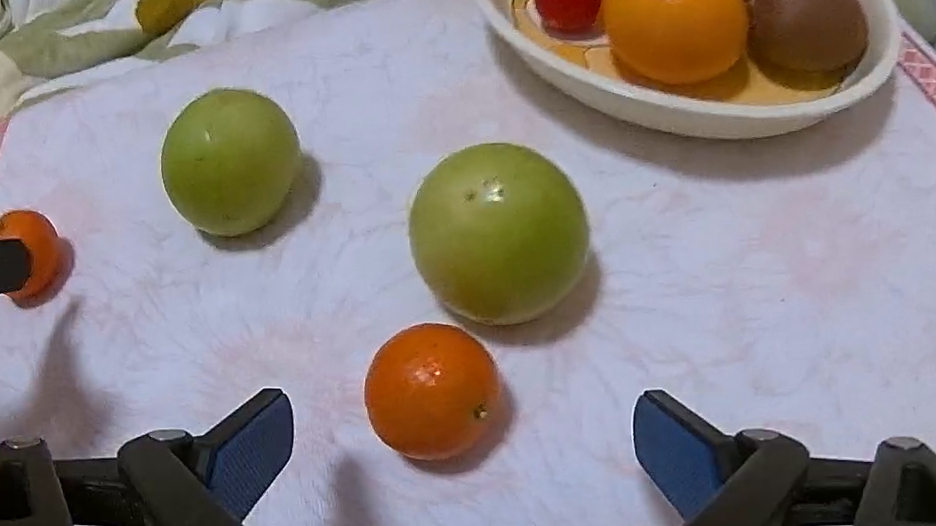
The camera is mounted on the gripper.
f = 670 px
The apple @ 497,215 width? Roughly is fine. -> A gripper closing on the apple @ 497,215 needs an opening of about 5 cm.
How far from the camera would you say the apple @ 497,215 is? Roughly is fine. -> The apple @ 497,215 lies at roughly 18 cm from the camera.
